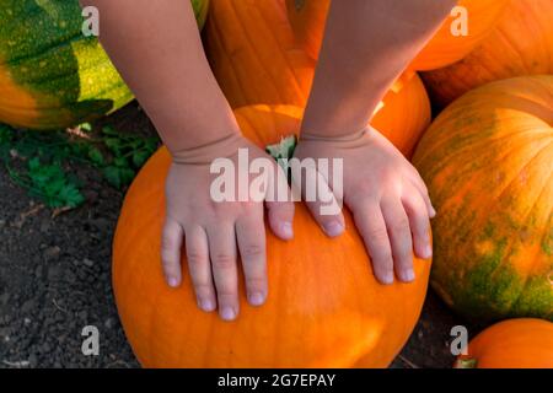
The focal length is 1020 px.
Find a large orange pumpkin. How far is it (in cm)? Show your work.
Position in the image: (298, 300)
Edge pixels: (113, 258), (415, 319)
Size in pixels = √((415 − 113)² + (319 − 258)²) = 308 px
Real size ≈ 24.5 cm
Depth = focal length × real size ÷ size in pixels = 1020 × 24.5 ÷ 308 = 81.1 cm
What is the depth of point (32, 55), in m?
0.959
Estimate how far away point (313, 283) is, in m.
0.797
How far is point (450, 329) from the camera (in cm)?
101.2
